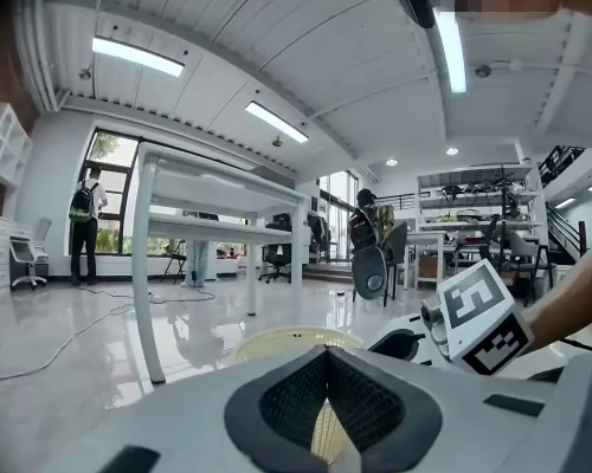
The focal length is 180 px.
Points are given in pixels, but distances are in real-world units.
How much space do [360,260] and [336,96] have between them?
8.512ft

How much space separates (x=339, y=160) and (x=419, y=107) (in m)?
2.261

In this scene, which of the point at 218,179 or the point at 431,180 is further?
the point at 431,180

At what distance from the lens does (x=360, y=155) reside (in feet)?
12.723

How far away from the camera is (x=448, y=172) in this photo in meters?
2.147

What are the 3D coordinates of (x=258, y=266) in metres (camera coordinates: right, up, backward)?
(-0.789, -0.622, -3.721)

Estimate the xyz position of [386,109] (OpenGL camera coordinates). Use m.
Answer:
(1.417, 2.190, -2.462)

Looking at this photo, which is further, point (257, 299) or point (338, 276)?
point (338, 276)

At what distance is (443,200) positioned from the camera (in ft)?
7.329

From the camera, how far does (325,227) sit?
5457 millimetres

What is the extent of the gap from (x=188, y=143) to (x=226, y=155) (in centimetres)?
86.3

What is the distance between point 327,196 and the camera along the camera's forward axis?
6.126m

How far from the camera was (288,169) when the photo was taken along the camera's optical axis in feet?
16.571

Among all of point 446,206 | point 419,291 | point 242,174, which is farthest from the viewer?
point 446,206

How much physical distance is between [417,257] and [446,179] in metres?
1.492

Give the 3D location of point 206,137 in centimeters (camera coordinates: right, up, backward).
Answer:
(-188.6, 206.2, -343.1)

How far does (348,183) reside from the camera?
6.428 meters

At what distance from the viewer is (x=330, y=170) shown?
4455mm

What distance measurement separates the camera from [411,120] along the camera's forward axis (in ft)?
8.304

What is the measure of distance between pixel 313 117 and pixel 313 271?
3058 millimetres

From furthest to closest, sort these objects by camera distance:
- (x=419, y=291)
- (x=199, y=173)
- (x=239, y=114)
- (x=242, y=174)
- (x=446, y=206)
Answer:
(x=239, y=114)
(x=446, y=206)
(x=419, y=291)
(x=242, y=174)
(x=199, y=173)

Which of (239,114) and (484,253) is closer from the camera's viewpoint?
(484,253)

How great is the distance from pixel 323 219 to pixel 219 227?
15.847 feet
